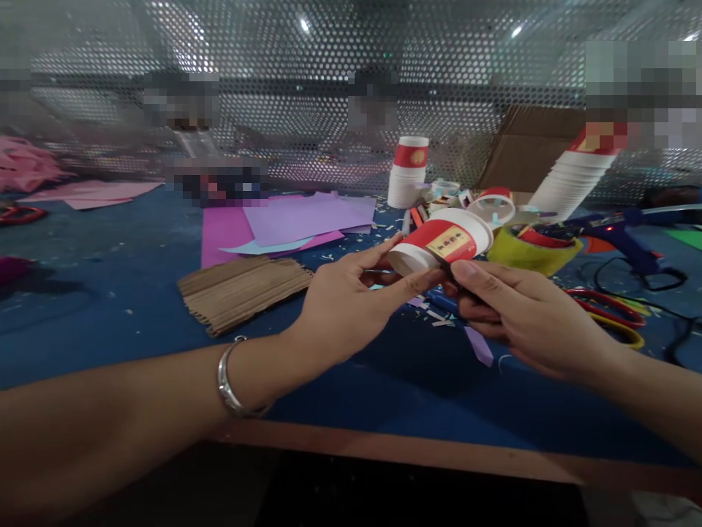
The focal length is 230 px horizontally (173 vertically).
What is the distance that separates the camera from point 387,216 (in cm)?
46.1

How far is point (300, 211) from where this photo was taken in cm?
48.4

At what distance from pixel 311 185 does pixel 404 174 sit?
0.926 feet

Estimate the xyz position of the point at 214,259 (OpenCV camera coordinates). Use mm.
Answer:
(-194, -8, 354)

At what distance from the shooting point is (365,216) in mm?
463

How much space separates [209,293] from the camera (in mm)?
287

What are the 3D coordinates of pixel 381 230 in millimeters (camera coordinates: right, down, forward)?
(58, -80, 416)

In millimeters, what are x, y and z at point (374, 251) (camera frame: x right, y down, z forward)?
(21, -14, 198)

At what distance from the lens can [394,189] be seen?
0.475 m

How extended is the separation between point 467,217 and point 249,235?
34.4 centimetres

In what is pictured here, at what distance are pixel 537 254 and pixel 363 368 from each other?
0.268 meters

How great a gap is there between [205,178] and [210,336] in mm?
451

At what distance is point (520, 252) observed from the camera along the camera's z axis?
0.922 feet

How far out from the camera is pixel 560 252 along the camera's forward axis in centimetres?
26.3

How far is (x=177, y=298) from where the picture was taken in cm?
28.7

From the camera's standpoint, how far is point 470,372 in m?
0.194
